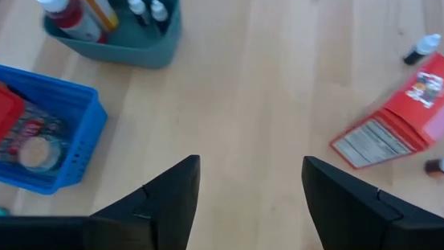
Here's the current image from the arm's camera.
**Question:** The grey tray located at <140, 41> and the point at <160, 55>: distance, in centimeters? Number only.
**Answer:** 6.9

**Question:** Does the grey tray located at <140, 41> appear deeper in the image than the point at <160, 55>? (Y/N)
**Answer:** Y

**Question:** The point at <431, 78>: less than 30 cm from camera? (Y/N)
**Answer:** Y

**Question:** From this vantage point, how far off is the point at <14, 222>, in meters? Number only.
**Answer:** 0.036

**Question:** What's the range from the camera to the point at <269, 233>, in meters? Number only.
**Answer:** 0.279

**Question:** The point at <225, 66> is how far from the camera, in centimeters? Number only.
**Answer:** 33.8

